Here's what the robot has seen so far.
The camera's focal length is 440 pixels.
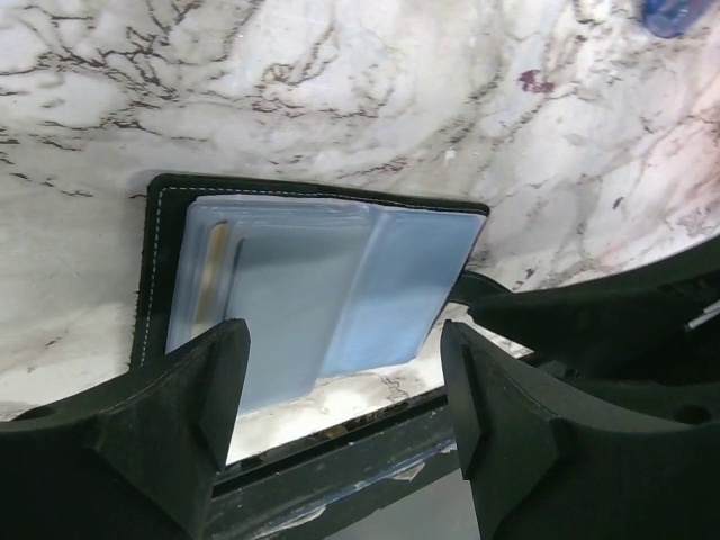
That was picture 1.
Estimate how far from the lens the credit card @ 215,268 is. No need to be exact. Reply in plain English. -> It's roughly 143 mm from the lens.
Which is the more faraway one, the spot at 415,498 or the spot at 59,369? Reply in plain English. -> That would be the spot at 415,498.
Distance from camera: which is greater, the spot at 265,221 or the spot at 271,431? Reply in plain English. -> I'd go with the spot at 271,431.
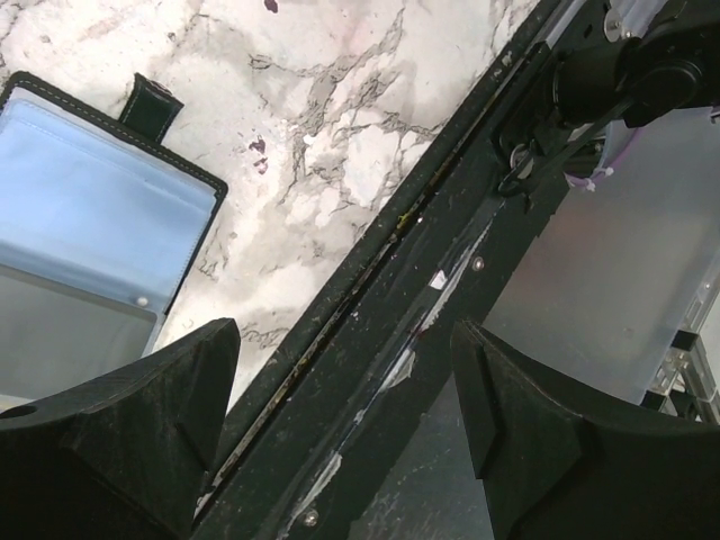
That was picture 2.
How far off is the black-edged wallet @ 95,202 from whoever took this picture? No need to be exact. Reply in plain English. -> Depth: 209 mm.
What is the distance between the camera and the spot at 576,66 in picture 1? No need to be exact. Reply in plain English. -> Around 200 mm.
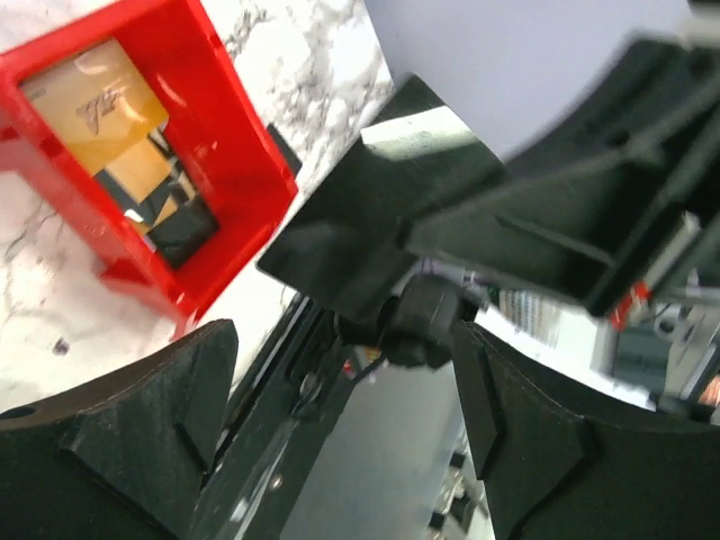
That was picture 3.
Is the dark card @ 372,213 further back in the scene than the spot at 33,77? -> no
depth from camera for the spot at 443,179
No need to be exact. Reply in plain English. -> I'd estimate 161 mm.
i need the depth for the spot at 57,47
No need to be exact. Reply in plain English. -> Roughly 184 mm from the viewpoint.
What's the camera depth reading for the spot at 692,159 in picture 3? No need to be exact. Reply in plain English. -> That's 148 mm.
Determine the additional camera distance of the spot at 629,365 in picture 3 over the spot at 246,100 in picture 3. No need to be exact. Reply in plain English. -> Roughly 1975 mm farther from the camera.
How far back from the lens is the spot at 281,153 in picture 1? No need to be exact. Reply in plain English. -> Estimated at 151 mm.
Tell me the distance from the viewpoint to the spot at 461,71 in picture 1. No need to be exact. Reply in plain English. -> Looks like 169 mm.
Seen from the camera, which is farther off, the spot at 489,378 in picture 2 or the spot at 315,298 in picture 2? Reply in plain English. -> The spot at 315,298 in picture 2 is further away.
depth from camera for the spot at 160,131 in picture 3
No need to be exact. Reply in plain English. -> Roughly 295 mm from the viewpoint.
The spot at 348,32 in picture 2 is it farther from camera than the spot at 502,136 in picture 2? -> no
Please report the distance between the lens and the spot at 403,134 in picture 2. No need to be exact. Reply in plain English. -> Looks like 317 mm.
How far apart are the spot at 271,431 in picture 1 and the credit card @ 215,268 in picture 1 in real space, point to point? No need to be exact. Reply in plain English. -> I'd say 133 mm.
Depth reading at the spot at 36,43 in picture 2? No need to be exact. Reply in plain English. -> I'd estimate 194 mm.
